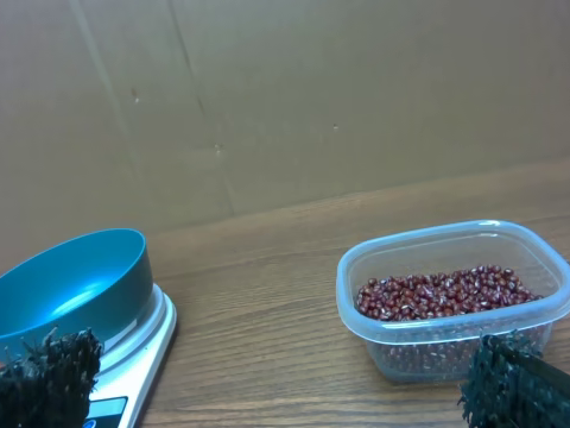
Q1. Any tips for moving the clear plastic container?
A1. Keep it level, don't squeeze hard.

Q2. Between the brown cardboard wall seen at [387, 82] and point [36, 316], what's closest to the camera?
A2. point [36, 316]

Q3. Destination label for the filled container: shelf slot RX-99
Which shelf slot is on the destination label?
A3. RX-99

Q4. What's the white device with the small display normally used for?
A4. It's used to weigh things, such as ingredients.

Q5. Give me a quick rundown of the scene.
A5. A blue bowl sits on a white digital scale at the left of a wood-grain table. An open clear plastic container partly filled with small dark red beans is on the right. There's a plain brownish wall behind, and dark gripper fingers show at the bottom corners.

